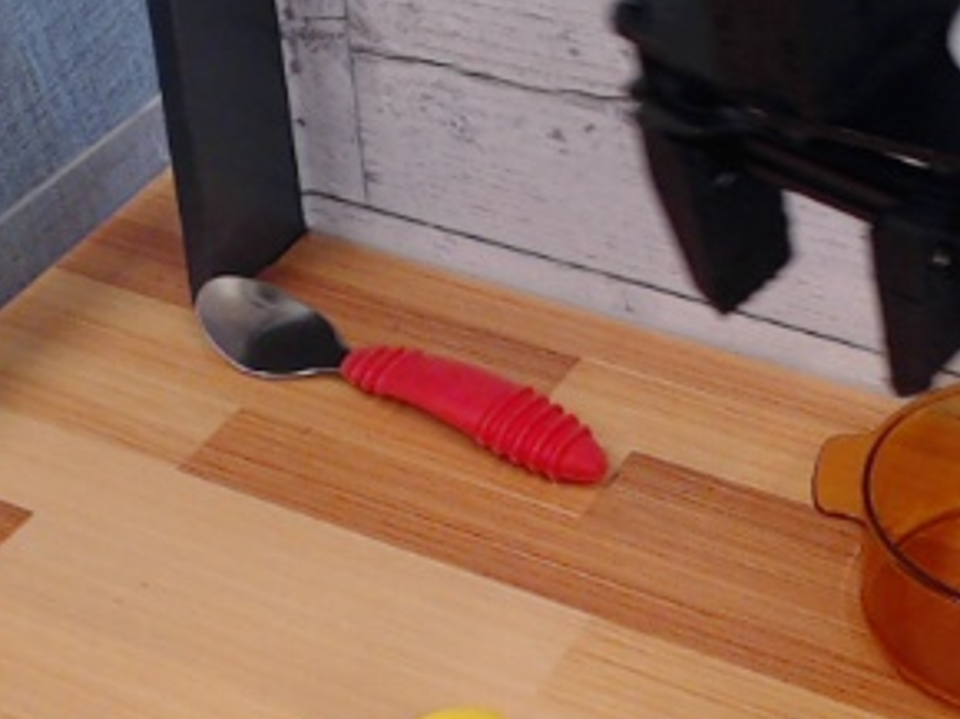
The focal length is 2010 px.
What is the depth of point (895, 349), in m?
0.419
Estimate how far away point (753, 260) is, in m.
0.460
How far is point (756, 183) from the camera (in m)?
0.448
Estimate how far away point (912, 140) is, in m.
0.381
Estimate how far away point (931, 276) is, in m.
0.394
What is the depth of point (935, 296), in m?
0.398
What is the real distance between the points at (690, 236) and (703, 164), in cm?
2.1
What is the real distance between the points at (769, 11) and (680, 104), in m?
0.052
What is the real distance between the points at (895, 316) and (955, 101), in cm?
4.5
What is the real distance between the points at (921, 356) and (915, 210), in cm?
3.5
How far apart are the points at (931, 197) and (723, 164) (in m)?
0.063
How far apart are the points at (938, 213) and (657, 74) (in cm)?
8.1
